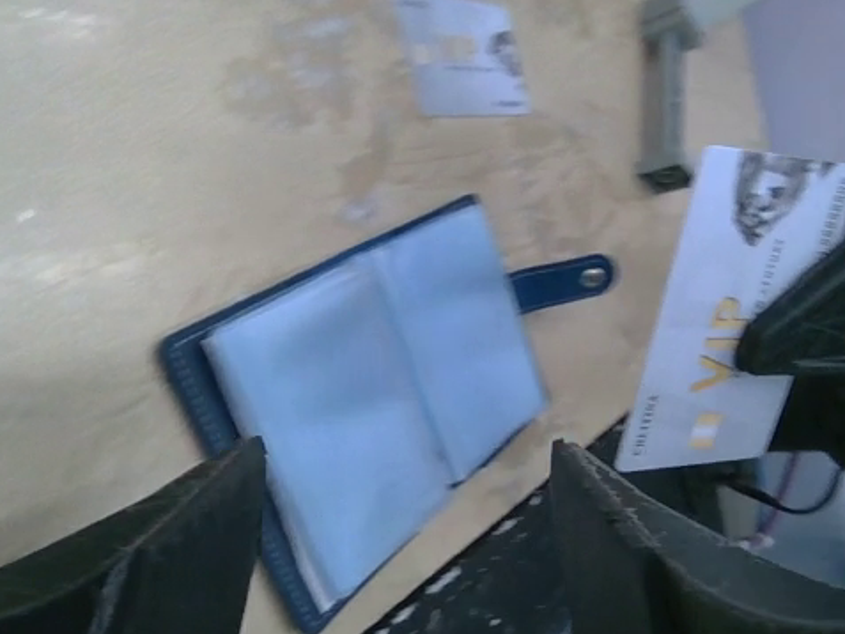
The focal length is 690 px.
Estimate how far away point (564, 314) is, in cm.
35.5
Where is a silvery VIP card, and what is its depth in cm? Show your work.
Pixel: (769, 213)
Endpoints: (700, 463), (786, 157)
Size in the image = √((786 - 700)² + (463 - 157)²) = 318 px
Actual size ≈ 8.4 cm
Depth = focal length × actual size / size in the image = 690 × 8.4 / 318 = 18.2 cm
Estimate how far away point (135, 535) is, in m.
0.091
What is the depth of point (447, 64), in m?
0.303
